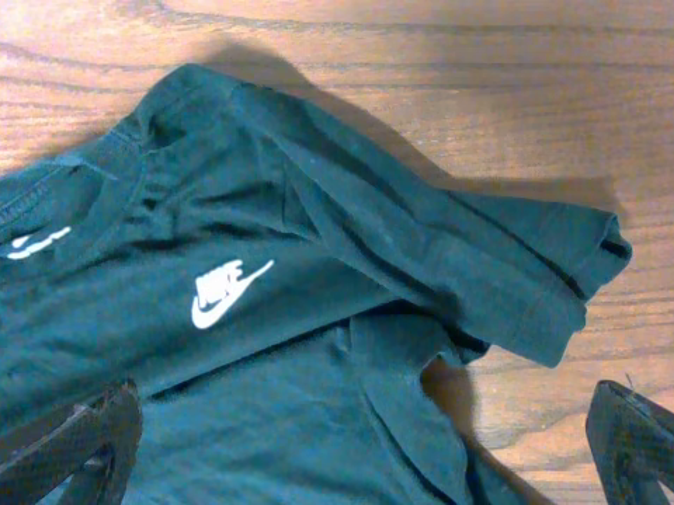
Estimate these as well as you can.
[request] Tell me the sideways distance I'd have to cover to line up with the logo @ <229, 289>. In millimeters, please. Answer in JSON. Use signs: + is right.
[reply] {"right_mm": -69}
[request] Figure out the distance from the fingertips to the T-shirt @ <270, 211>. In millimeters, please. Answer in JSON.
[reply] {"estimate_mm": 152}
